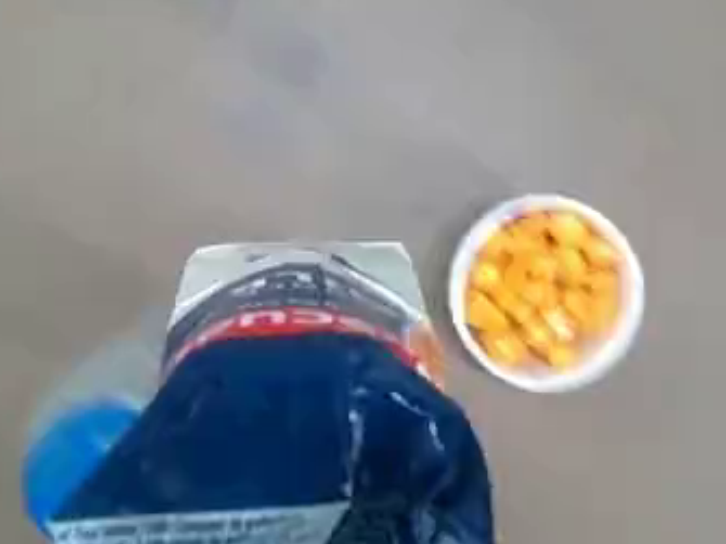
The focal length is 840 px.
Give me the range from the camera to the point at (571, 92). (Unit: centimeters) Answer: 56.2cm.
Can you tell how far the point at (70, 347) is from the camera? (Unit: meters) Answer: 0.570m.
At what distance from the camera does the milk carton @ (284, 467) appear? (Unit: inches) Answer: 3.8in.
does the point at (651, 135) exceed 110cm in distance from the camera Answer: Nope.
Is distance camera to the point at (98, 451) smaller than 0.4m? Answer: Yep.
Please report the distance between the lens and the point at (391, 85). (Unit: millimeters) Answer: 558mm.
